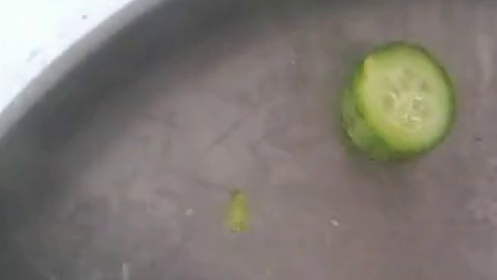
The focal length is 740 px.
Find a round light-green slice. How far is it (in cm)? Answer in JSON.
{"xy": [399, 100], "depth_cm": 17.1}
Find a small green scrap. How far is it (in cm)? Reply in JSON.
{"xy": [237, 211], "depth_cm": 16.9}
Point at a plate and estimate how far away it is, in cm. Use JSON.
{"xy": [55, 173], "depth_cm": 15.6}
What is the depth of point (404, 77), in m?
0.17
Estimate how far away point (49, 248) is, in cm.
15.6
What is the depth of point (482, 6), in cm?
18.8
